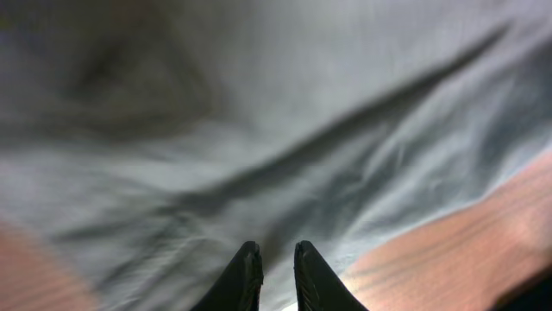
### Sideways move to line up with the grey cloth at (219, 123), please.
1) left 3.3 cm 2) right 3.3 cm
1

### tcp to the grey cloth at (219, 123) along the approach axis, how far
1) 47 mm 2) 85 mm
2

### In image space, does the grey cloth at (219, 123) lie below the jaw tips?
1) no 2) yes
1

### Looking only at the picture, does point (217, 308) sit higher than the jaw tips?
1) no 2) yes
1

